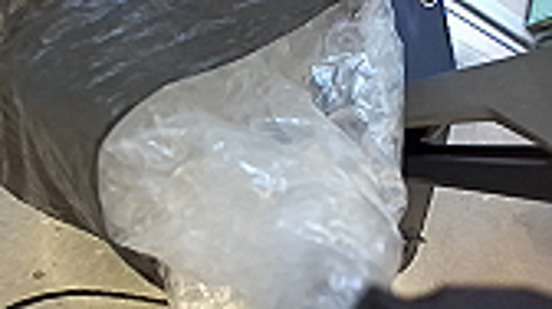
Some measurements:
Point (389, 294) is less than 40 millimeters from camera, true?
no

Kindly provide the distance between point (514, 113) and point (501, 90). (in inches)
about 0.7 inches

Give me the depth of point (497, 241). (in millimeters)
about 1050 millimeters

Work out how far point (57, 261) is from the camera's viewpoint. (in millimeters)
about 573 millimeters

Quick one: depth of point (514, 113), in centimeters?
about 16.3 centimeters

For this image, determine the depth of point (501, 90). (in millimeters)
about 172 millimeters

